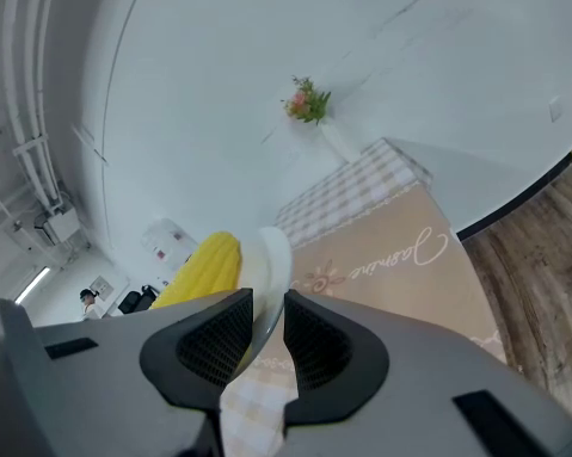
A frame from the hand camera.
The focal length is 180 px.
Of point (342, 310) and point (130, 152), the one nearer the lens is point (342, 310).
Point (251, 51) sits 489 millimeters from the camera.
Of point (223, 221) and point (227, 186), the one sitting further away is point (223, 221).
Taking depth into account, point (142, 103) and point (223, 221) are 921 millimeters apart.
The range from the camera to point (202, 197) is 1096 millimeters.
